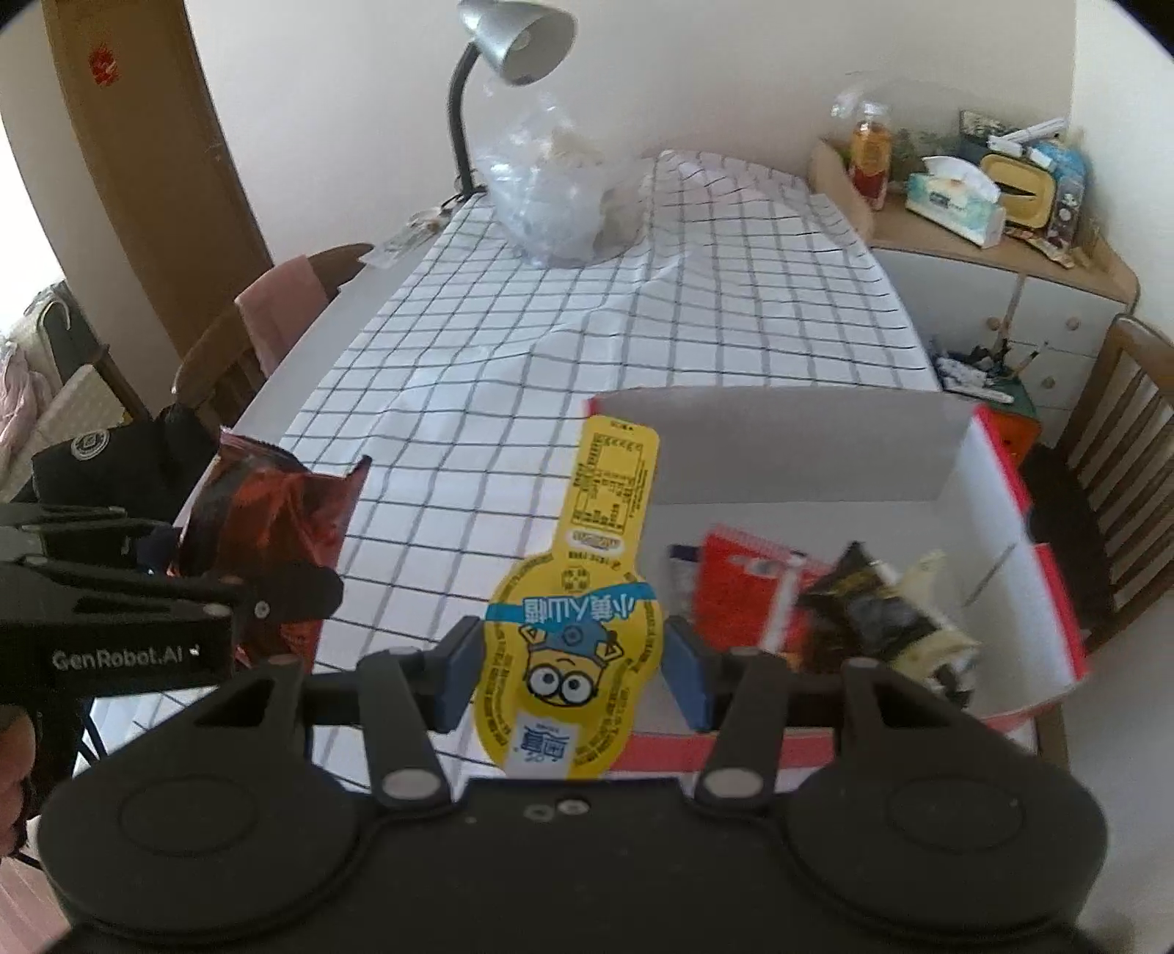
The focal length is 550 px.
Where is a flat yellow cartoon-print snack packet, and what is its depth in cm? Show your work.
Position in the image: (579, 616)
Edges: (498, 588), (660, 610)
Span in the image = sqrt((660 - 498)**2 + (610 - 588)**2) = 163 px
Physical span ~ 4.4 cm
Depth = focal length * physical span / span in the image = 550 * 4.4 / 163 = 14.8 cm
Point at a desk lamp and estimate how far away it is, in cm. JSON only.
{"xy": [513, 44], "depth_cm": 53.4}
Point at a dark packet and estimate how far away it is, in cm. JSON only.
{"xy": [872, 609], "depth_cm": 26.4}
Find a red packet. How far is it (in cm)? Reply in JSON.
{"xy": [742, 595], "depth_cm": 31.8}
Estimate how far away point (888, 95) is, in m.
0.65
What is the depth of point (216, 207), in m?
1.91
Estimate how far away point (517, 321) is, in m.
0.62
